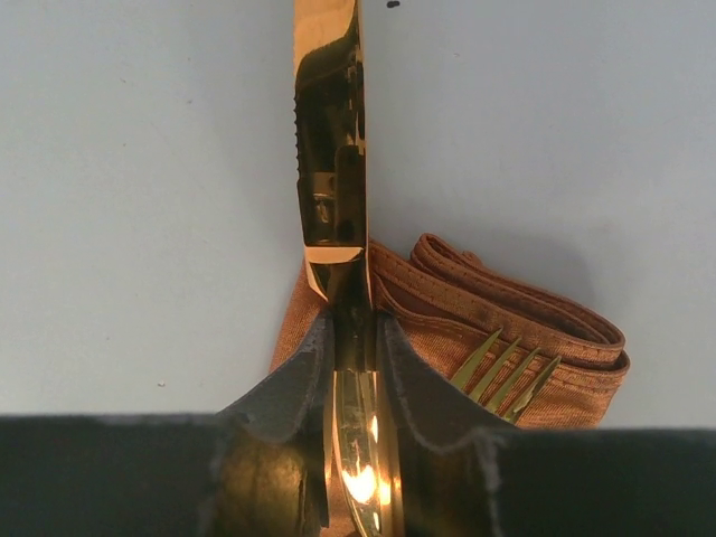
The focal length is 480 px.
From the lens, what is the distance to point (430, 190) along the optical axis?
14.0 centimetres

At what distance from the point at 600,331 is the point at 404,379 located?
2.81 inches

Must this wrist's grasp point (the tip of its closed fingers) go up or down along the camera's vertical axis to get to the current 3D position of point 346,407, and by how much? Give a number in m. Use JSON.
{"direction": "down", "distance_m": 0.024}

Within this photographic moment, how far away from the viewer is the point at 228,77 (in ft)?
0.46

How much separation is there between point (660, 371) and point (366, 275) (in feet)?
0.32

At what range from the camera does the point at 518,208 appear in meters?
0.14

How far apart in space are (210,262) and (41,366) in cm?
8.4

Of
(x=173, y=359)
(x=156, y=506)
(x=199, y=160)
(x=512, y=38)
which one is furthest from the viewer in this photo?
(x=173, y=359)

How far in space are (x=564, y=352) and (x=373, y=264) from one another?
0.06 meters

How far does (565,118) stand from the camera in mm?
130

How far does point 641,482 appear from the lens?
1.20 inches

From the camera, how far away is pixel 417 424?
7.1 centimetres

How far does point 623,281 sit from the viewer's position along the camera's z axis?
5.54 inches

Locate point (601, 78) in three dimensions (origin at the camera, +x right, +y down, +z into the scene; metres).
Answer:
(0.064, -0.050, 0.126)

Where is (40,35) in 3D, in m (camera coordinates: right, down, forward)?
(-0.094, -0.069, 0.142)

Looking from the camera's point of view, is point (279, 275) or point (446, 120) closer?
point (446, 120)

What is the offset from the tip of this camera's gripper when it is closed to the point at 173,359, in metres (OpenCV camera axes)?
(-0.065, 0.015, 0.021)

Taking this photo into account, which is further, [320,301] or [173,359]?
[173,359]

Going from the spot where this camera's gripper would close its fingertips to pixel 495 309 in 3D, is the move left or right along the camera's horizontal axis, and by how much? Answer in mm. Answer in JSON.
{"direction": "right", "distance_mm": 38}

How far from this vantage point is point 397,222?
0.14 metres

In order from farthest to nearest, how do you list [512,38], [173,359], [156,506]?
[173,359] > [512,38] > [156,506]

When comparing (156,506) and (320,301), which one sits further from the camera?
(320,301)

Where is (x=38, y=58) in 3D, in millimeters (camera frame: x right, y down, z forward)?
(-96, -63, 144)

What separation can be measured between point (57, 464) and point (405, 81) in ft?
0.41

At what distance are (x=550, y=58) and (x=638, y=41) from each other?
0.071 ft

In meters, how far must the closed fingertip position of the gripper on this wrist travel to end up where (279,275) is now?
0.03

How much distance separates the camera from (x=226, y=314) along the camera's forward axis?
16.2 cm
